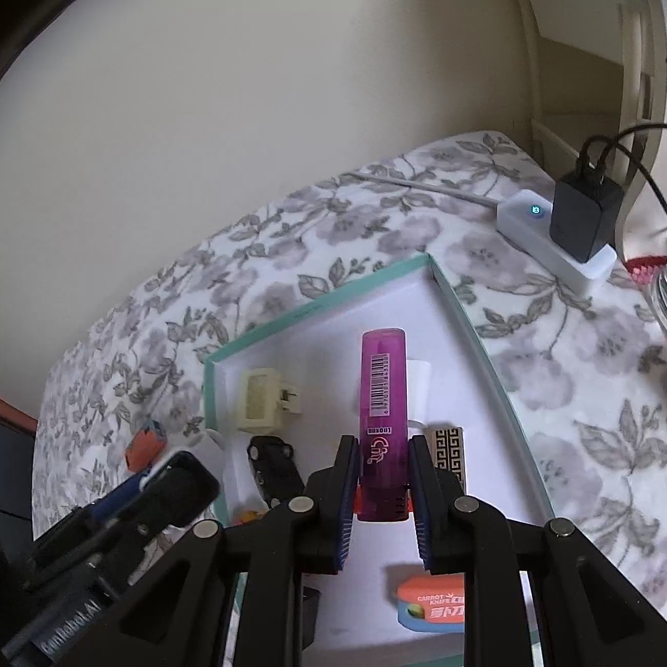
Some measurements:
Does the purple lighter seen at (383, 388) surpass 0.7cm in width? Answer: Yes.
